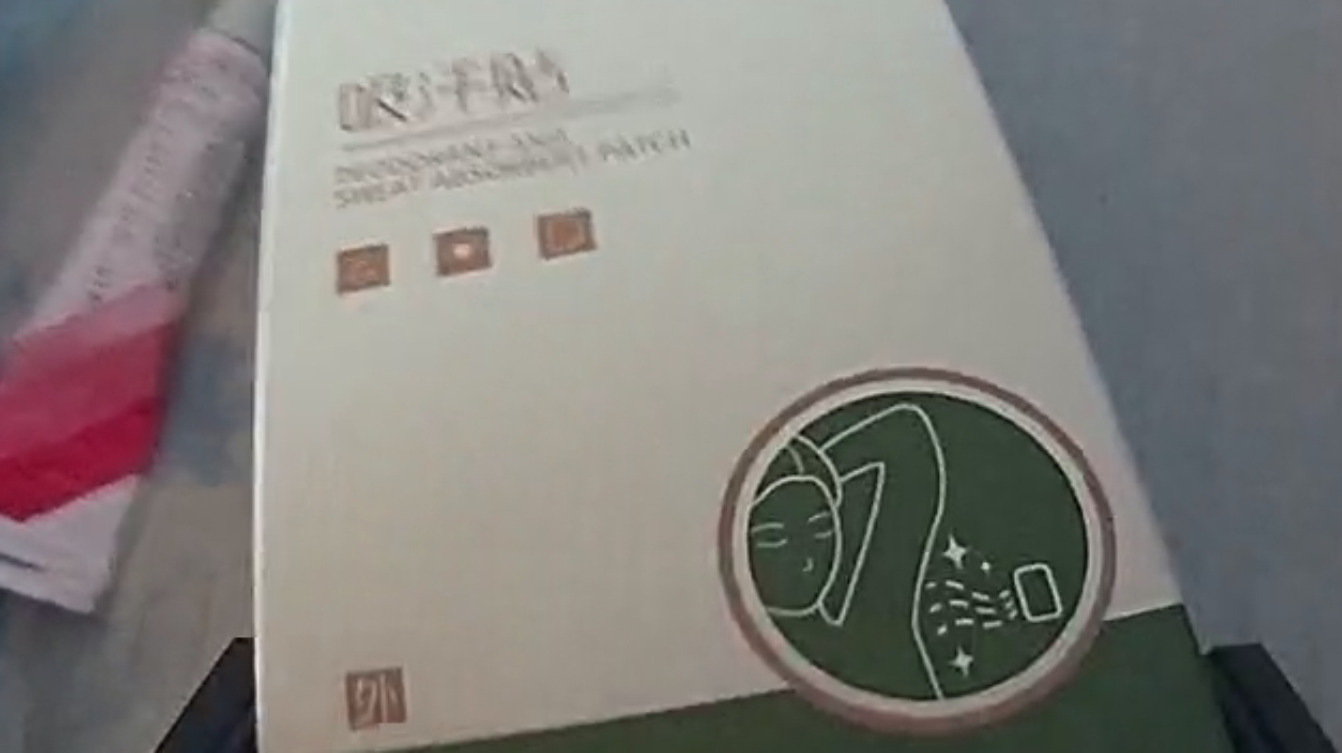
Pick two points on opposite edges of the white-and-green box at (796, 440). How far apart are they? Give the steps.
Real size ≈ 7.3 cm
Edge pixels: (257, 524), (1103, 393)
Apparent size = √((1103 - 257)² + (524 - 393)²) = 856 px
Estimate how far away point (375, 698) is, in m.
0.096
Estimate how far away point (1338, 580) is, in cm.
13.8
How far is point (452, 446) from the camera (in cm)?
10.9
